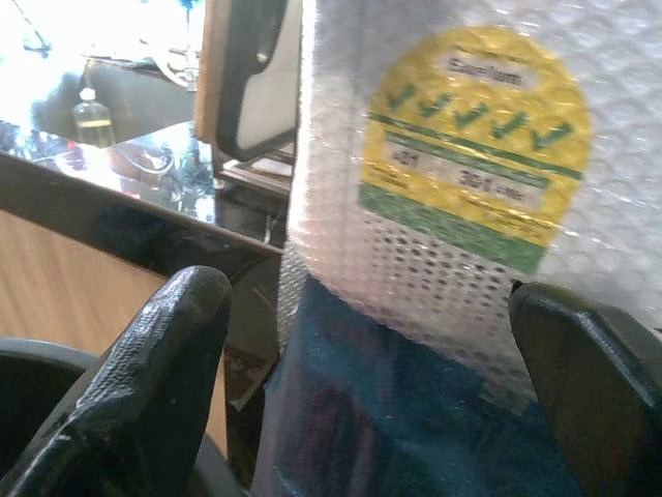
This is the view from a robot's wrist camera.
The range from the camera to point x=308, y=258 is 10.1 inches.
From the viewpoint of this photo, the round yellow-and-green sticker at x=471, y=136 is 6.1 inches away.
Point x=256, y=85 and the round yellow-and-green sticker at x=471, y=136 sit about 9.5 inches from each other.
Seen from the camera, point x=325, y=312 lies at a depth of 11.2 inches.
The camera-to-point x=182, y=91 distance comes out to 33.9 inches.
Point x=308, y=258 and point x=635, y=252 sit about 6.5 inches from each other.
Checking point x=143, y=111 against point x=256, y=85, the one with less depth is point x=256, y=85.
